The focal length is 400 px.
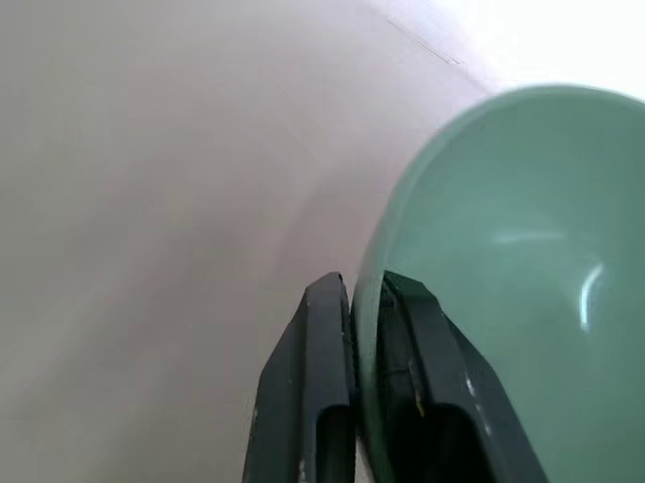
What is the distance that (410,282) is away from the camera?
0.077 m

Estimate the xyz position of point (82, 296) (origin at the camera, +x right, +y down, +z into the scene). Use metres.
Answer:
(-0.066, 0.015, 0.109)

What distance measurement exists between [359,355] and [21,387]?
8.7 cm

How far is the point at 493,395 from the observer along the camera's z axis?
0.060 m

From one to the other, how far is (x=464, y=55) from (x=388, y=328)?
0.797ft

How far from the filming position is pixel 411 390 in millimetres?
60

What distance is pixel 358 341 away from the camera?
0.070m

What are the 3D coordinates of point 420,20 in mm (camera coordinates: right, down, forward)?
(62, -139, 251)

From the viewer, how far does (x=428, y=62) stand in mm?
236

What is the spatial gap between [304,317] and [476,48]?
0.263 m

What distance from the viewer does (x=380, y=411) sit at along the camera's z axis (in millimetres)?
64

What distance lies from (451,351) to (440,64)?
0.221 m

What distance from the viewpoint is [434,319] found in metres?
0.069

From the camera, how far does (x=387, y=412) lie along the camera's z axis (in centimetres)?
6.3

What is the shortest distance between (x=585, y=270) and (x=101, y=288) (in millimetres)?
154

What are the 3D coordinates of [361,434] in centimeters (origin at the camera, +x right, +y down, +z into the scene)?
(0.6, 3.1, 6.4)

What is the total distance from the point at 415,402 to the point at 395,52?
0.701 feet

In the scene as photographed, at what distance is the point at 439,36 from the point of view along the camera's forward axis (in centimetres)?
25.2
